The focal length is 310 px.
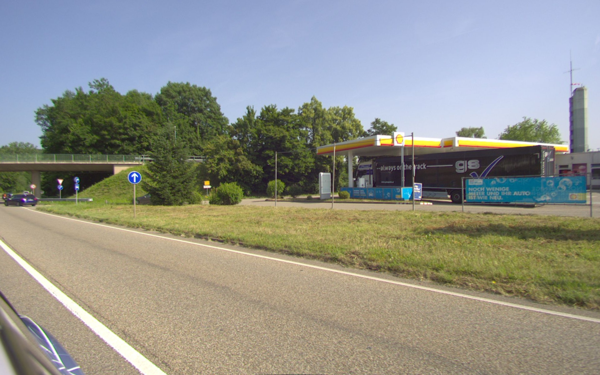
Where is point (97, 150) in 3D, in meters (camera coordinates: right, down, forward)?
(-36.72, -6.48, 57.75)

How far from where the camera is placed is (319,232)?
934 cm

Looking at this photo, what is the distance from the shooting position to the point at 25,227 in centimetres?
1449

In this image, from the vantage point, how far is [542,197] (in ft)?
39.8

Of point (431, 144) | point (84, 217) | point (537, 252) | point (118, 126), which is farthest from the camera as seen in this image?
point (118, 126)

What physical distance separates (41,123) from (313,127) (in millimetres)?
71112

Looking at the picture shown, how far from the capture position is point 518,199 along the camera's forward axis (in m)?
12.6

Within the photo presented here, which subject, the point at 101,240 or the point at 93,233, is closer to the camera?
the point at 101,240

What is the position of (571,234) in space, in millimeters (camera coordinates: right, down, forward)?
(6876, 1162, 7767)

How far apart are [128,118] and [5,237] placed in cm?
5455

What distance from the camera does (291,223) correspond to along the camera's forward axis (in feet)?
38.5

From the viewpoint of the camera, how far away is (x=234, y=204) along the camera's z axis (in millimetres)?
27157

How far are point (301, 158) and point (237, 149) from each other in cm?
1001

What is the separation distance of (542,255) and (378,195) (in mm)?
21303

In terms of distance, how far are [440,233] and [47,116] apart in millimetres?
95887

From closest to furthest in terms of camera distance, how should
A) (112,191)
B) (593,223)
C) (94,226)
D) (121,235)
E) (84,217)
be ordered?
(593,223) < (121,235) < (94,226) < (84,217) < (112,191)

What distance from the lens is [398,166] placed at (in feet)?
94.6

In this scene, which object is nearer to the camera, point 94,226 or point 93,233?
point 93,233

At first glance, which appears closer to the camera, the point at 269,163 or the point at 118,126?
the point at 269,163

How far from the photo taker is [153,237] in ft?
35.0

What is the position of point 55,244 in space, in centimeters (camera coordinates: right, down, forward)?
(-711, 168, 925)

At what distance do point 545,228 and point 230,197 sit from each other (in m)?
21.6

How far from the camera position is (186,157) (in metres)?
29.4
